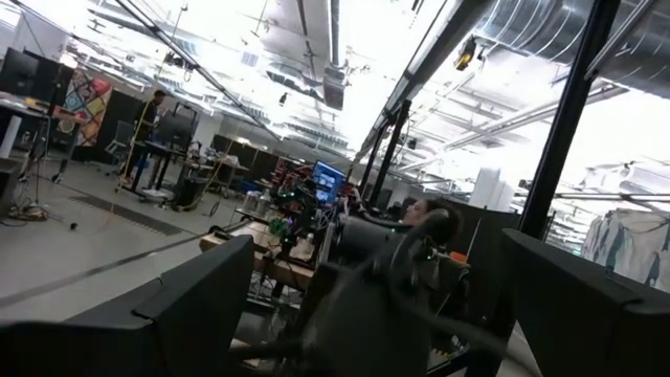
Camera distance of the surface at (x=615, y=98)?
approx. 9.6 ft
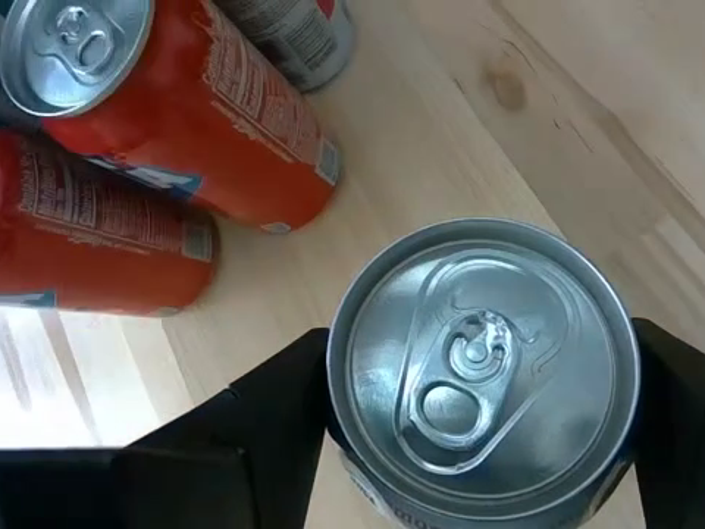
Camera distance of the surface at (x=434, y=362)?
approx. 0.3 ft
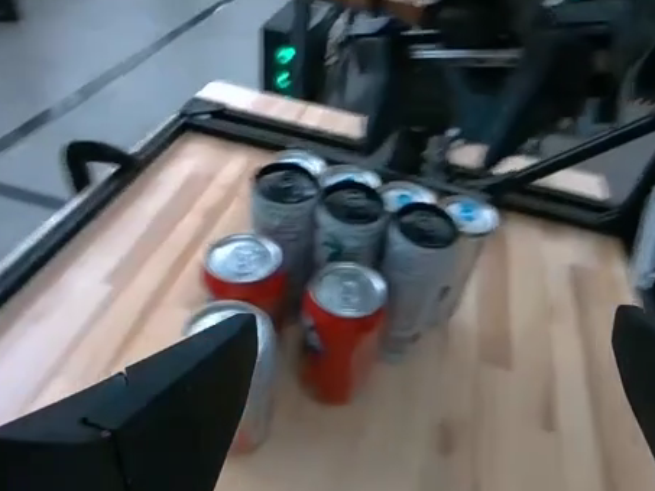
Camera distance of the surface at (x=197, y=64)?
approx. 10.1 ft
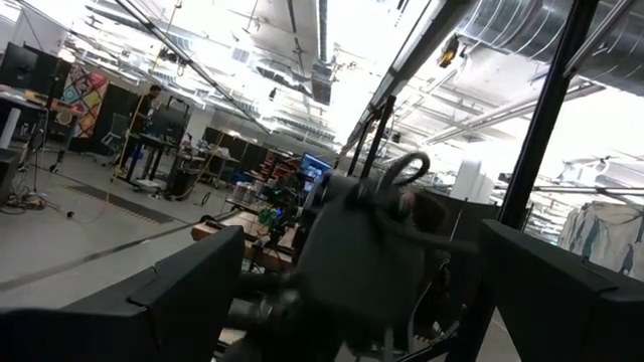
Camera distance of the surface at (x=259, y=201)?
approx. 7.5 ft
